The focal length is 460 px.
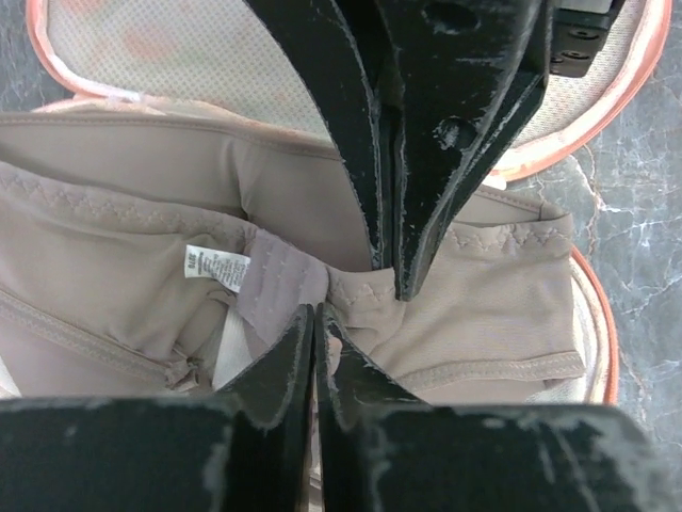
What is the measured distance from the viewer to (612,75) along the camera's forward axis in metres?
0.22

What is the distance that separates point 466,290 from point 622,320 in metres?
0.10

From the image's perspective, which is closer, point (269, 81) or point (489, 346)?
point (489, 346)

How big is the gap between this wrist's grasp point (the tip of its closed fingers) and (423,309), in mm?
48

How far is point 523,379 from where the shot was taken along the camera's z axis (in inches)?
6.95

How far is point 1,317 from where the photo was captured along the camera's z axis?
17.6 cm

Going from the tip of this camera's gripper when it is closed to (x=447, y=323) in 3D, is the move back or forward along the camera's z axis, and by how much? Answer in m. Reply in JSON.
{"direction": "forward", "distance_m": 0.027}

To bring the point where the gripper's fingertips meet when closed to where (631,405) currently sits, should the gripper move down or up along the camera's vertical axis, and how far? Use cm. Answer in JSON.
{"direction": "down", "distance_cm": 5.1}

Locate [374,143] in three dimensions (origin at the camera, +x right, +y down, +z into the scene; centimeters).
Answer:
(0.8, -2.6, 10.7)

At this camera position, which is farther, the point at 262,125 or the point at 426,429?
the point at 262,125

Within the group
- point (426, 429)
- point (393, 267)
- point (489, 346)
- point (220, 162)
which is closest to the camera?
point (426, 429)

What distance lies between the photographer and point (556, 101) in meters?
0.23

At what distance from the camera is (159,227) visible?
0.18m

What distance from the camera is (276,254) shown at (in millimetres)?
171

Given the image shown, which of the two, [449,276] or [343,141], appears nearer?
[343,141]

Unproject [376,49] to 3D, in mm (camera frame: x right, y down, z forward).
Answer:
(7, -39, 87)

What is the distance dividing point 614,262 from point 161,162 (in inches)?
8.43

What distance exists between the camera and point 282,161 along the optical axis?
198 mm

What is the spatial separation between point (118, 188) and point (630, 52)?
23.6cm

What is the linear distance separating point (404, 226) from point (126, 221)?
0.11m

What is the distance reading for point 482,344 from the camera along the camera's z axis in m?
0.17

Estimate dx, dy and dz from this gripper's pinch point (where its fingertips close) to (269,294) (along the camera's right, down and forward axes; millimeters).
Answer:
(-18, -5, 22)

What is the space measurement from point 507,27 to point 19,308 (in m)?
0.19

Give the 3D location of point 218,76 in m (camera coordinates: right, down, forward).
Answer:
(-0.064, -0.094, 0.238)

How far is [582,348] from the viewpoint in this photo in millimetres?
186

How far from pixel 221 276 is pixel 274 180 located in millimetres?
47

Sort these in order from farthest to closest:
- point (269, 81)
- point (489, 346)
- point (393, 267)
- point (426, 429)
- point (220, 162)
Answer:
1. point (269, 81)
2. point (220, 162)
3. point (489, 346)
4. point (393, 267)
5. point (426, 429)
